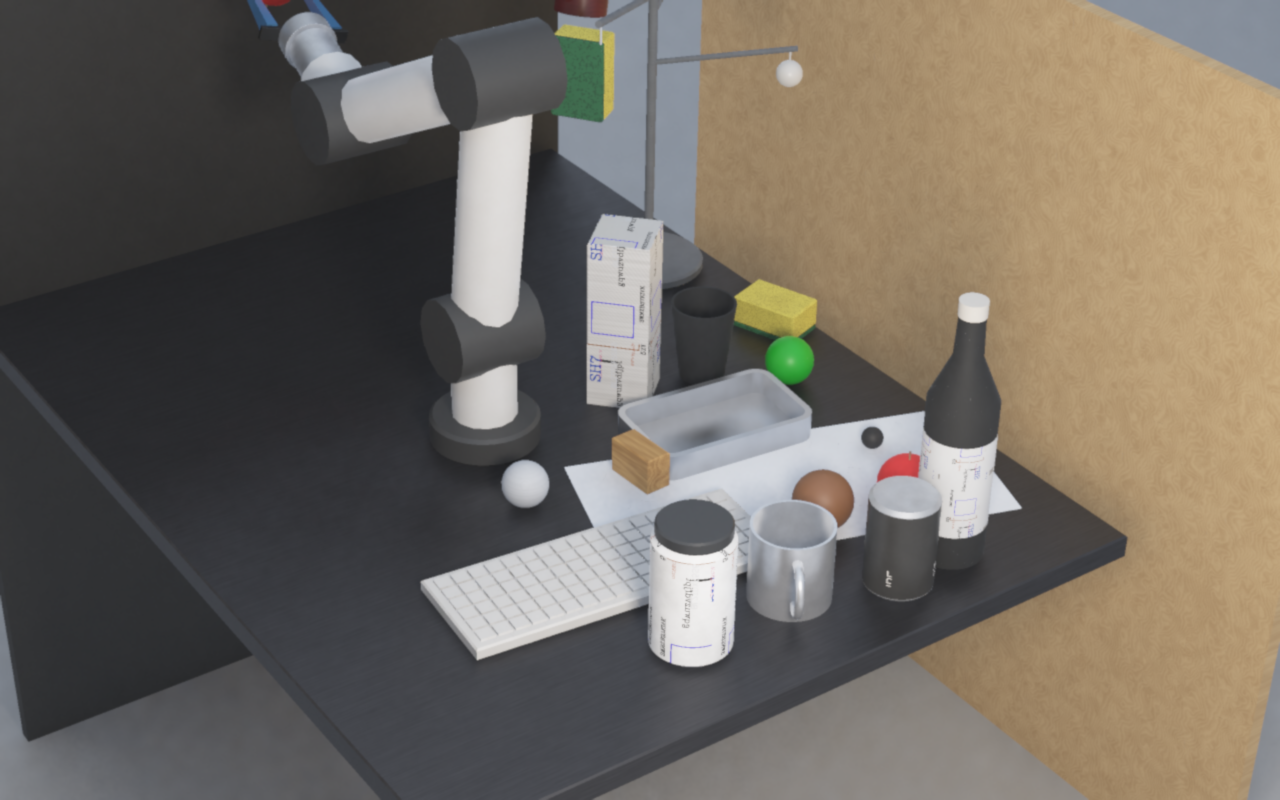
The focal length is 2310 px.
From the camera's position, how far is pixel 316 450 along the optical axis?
257.3 centimetres

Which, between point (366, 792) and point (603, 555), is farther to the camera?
point (366, 792)

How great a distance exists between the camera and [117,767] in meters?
3.124

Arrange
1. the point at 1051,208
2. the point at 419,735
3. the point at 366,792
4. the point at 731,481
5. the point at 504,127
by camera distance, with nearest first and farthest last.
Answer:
1. the point at 419,735
2. the point at 504,127
3. the point at 731,481
4. the point at 1051,208
5. the point at 366,792

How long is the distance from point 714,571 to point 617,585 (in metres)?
0.174

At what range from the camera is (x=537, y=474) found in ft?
8.072

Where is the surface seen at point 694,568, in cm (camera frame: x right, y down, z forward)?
(5.2, 16.0, 218.8)

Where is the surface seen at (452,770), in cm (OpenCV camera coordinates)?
(-17.3, 34.1, 212.5)

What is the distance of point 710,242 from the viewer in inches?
136.50

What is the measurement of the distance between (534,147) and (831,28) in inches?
17.72

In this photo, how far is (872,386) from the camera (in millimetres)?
2708

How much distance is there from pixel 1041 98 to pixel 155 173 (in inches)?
43.06

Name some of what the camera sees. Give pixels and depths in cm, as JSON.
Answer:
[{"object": "cup", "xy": [702, 332], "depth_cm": 265.4}, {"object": "block", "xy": [640, 461], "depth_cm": 249.5}]

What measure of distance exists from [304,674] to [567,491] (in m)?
0.404

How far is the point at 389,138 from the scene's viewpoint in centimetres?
255.4

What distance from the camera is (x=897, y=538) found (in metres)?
2.310

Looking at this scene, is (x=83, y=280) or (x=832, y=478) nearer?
(x=832, y=478)

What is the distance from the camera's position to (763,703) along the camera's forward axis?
2.221m
